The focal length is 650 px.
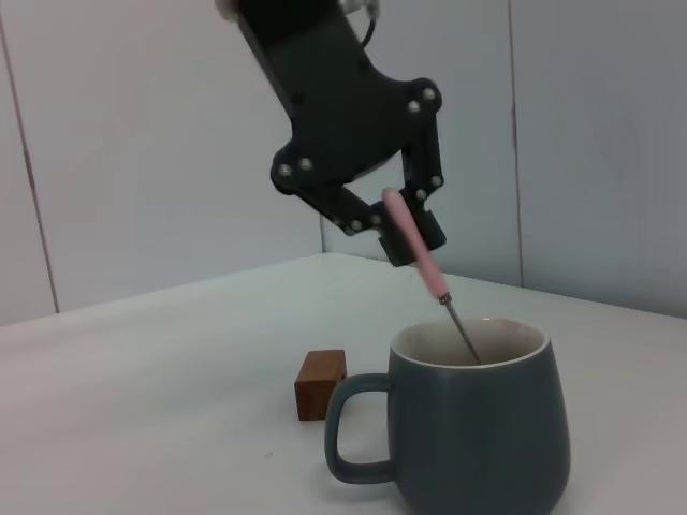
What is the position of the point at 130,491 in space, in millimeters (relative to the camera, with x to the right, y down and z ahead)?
(-131, 139, 392)

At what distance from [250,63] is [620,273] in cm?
57.1

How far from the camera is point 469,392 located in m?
0.30

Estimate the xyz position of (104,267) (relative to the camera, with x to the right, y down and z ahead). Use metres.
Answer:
(-0.321, 0.012, 0.855)

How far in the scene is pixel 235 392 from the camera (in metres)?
0.53

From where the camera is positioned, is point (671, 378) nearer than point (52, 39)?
Yes

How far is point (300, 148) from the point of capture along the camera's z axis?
1.050 feet

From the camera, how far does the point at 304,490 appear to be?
0.37 meters

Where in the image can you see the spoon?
(421, 258)

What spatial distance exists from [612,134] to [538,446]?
16.68 inches

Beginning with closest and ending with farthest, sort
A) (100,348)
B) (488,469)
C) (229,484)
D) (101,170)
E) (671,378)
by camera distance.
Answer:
1. (488,469)
2. (229,484)
3. (671,378)
4. (100,348)
5. (101,170)

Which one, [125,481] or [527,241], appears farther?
[527,241]

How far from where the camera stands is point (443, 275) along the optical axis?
0.84 metres

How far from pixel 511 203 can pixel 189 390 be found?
0.42 m

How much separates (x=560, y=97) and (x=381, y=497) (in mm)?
475

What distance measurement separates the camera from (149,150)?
864 millimetres

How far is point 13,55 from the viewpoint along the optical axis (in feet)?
2.48

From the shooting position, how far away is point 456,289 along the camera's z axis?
76.7 centimetres
